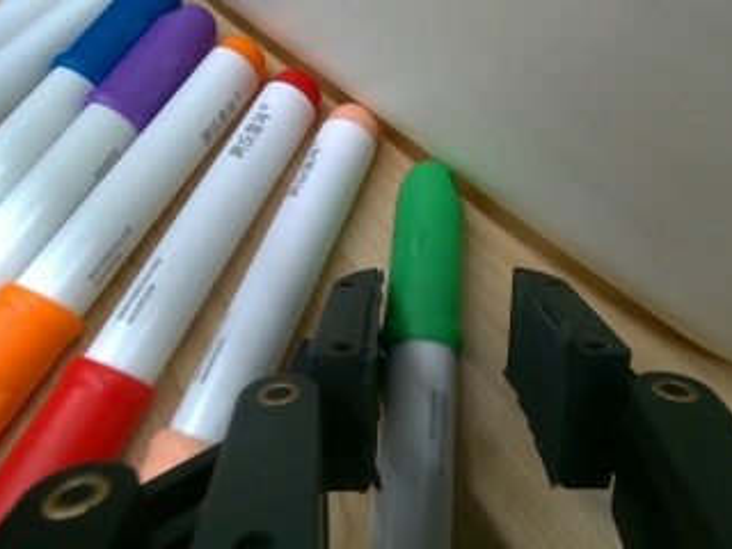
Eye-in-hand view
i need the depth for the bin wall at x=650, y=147 About 7.7 cm.
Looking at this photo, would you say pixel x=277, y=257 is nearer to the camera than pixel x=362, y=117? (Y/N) Y.
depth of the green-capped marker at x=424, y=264 About 9.1 cm.
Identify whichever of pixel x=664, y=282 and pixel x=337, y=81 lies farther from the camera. Pixel x=337, y=81.
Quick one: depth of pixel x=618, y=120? About 7.8 cm.
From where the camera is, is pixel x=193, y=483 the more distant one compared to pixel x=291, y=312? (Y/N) N.
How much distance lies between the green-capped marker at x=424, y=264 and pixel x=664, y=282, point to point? About 4.9 cm.
